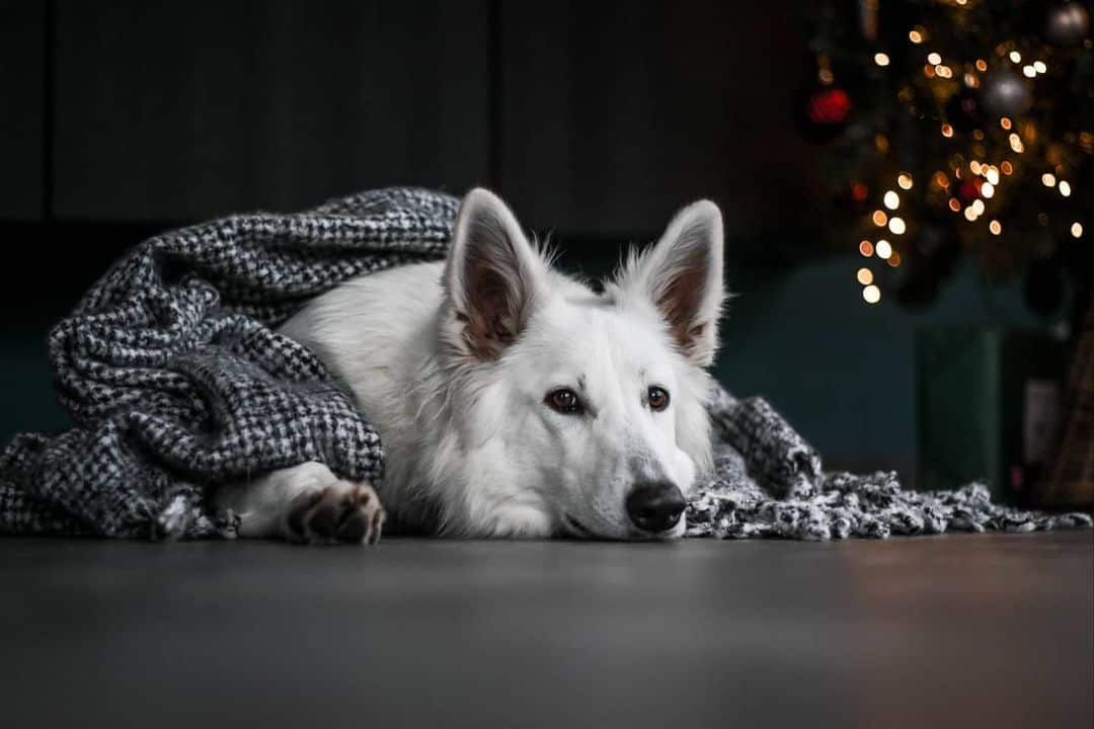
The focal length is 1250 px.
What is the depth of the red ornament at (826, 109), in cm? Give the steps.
Endpoints: (806, 106), (851, 106)
True size ≈ 12.4 cm
Size in pixels = 851 - 806 = 45 px
Distance = focal length * true size / size in pixels = 1250 * 12.4 / 45 = 344.4 cm
